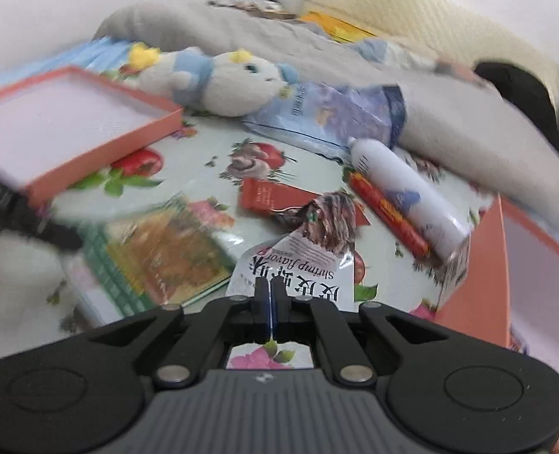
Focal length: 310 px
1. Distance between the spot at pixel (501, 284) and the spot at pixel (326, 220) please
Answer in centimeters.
approx 17.7 centimeters
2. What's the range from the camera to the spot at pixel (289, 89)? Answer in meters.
The depth is 0.462 meters.
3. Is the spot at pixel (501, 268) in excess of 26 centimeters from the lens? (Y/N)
N
